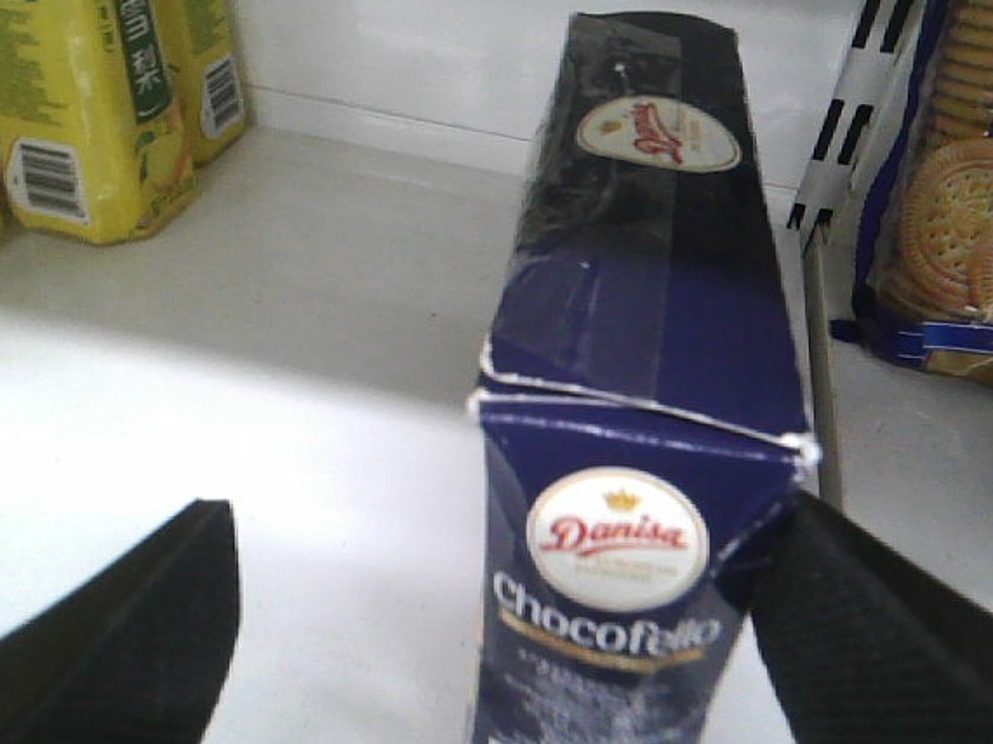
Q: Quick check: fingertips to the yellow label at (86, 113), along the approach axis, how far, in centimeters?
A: about 21.5 centimeters
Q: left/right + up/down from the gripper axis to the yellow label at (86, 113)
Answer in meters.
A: left 0.143 meters; up 0.035 meters
